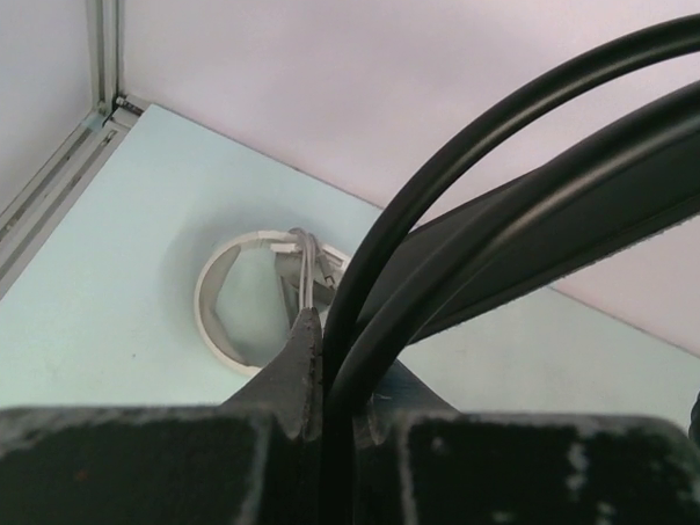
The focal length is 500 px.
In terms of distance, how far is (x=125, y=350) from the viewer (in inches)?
20.62

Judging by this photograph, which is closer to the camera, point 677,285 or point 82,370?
point 82,370

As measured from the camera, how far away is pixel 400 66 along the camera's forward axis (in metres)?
0.58

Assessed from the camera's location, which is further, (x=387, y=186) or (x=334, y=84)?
(x=387, y=186)

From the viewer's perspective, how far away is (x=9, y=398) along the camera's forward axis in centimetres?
46.8

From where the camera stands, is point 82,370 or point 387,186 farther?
point 387,186

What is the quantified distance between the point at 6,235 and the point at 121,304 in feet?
0.51

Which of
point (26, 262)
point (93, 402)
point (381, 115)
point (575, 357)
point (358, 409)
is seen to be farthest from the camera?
point (575, 357)

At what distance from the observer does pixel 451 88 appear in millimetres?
583

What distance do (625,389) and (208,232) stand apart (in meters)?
0.66

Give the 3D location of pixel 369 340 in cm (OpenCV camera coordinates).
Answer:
(0.3, 1.3, 8.1)

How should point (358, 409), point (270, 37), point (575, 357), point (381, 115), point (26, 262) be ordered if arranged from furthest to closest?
point (575, 357)
point (381, 115)
point (270, 37)
point (26, 262)
point (358, 409)

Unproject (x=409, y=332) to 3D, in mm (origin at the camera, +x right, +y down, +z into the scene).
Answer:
(9, 11, 78)

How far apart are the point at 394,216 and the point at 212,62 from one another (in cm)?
61.6

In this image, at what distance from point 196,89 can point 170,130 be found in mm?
66

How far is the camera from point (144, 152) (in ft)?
2.14

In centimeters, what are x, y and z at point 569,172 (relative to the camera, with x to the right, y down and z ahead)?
(3.0, -1.2, 6.8)

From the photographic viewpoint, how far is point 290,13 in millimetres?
557

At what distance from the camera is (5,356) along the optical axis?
48.0cm

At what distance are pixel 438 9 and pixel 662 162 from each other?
50.4 cm

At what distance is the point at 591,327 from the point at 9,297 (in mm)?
802

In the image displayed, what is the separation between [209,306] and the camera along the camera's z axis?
0.54 meters

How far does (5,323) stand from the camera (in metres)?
0.49
